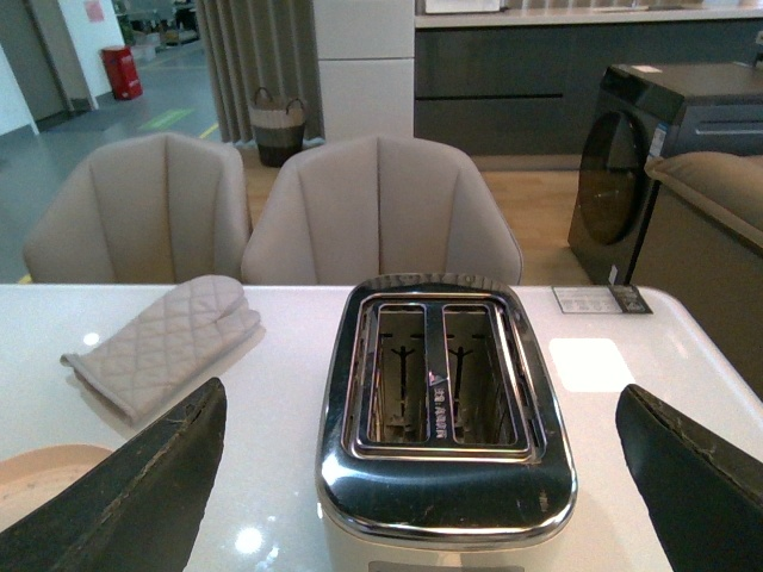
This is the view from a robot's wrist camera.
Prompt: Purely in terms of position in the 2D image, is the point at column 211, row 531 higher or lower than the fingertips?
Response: Lower

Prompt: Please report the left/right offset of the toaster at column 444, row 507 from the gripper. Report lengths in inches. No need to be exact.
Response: Right: 1 in

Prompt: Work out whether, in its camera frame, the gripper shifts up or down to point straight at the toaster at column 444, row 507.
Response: Down

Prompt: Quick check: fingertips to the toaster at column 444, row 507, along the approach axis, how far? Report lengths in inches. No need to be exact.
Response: ~3 in

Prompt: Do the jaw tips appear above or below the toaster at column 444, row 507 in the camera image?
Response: Above

